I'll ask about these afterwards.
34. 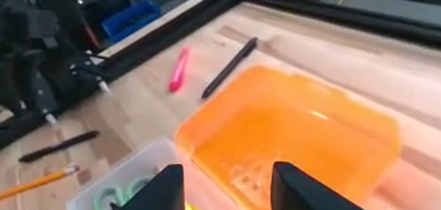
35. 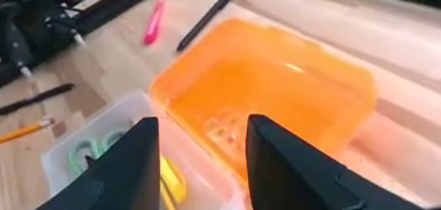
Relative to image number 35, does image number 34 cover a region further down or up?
up
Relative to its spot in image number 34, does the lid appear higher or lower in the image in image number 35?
higher
